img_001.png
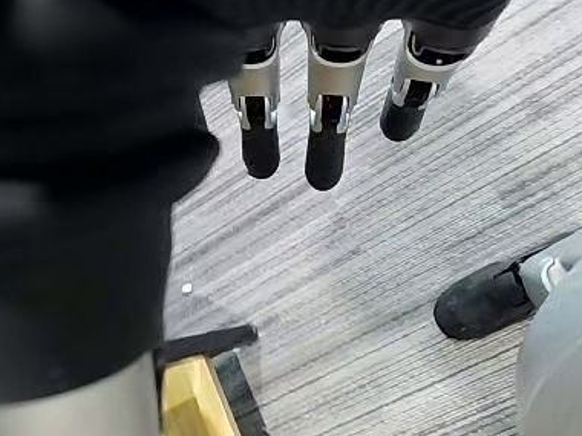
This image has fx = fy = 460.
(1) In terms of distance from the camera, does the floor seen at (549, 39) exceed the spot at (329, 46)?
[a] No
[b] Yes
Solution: b
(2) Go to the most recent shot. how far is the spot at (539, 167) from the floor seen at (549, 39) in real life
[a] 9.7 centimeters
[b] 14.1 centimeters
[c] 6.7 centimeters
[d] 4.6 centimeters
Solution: b
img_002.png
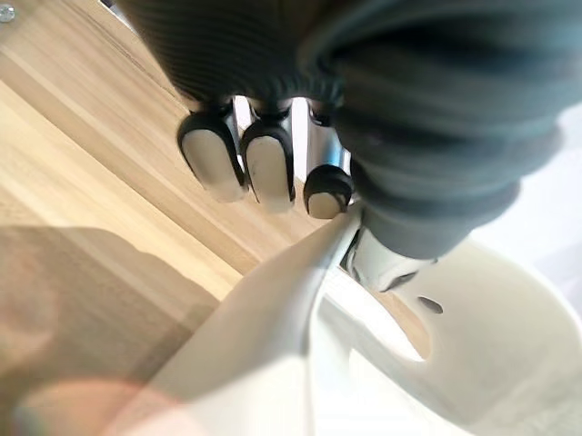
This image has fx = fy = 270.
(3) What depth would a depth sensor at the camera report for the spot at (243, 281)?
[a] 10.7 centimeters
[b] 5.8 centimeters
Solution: a
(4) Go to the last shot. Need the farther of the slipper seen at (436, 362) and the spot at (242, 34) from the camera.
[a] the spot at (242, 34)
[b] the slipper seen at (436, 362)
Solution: b
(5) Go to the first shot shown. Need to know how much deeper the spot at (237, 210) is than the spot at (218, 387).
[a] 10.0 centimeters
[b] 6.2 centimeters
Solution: a
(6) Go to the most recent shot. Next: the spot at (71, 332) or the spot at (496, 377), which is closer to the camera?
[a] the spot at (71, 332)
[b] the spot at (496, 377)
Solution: a
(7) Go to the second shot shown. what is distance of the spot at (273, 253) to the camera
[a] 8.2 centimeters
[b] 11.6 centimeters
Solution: b
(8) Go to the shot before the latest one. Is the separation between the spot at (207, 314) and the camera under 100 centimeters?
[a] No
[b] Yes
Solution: b
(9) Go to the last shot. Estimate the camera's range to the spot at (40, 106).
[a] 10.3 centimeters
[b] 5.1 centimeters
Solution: a
